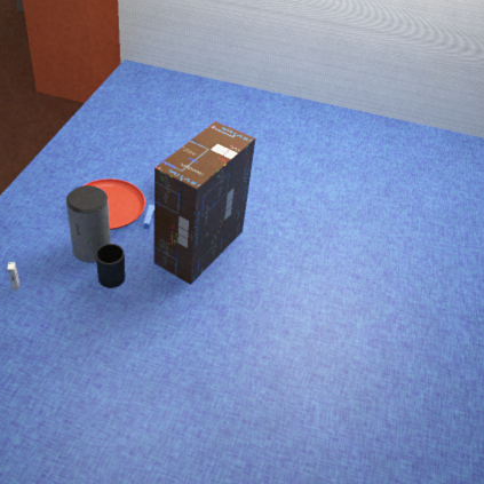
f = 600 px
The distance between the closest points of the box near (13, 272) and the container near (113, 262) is 0.125 meters.
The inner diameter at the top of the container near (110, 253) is 0.041 meters.
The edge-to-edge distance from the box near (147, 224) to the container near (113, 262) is 0.105 meters.
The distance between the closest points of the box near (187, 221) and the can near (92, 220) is 0.079 meters.
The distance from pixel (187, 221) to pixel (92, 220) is 0.157 meters.
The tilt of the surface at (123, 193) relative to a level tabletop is 2°.
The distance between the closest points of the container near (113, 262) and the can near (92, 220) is 0.018 meters.
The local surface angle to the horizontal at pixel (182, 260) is 90°.
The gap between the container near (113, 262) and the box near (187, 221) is 0.054 meters.
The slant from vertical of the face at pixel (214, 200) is 0°.
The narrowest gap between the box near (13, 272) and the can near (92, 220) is 0.100 meters.
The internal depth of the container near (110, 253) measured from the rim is 0.056 meters.
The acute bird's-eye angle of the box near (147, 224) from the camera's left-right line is 85°.
